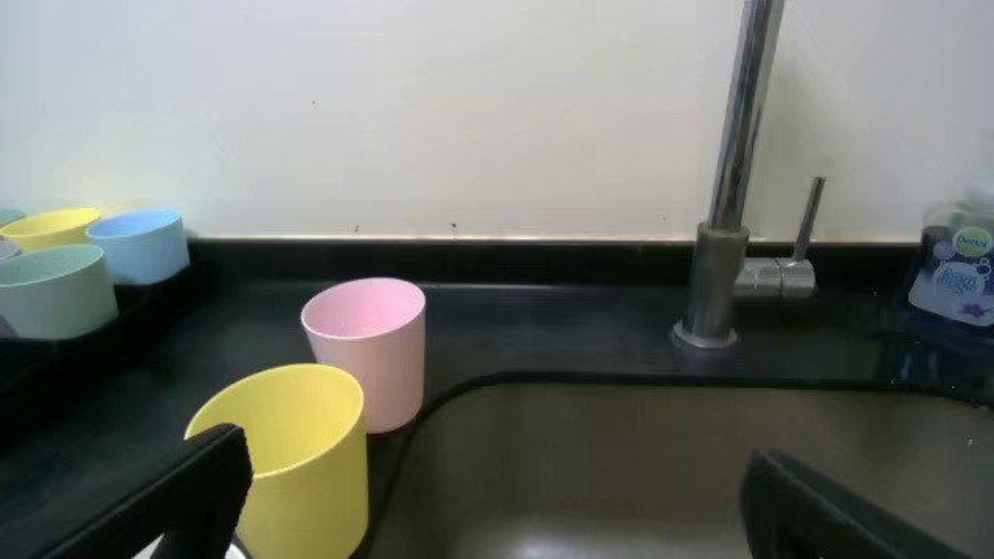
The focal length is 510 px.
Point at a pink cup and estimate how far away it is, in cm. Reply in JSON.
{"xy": [368, 350], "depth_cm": 29.6}
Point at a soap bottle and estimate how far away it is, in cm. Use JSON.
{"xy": [955, 255], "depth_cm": 39.4}
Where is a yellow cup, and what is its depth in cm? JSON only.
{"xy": [288, 451], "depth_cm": 26.4}
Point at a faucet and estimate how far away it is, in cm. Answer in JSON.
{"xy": [730, 185], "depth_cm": 36.2}
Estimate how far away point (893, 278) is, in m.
0.470
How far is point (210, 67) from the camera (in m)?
0.464
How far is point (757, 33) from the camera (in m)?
0.324
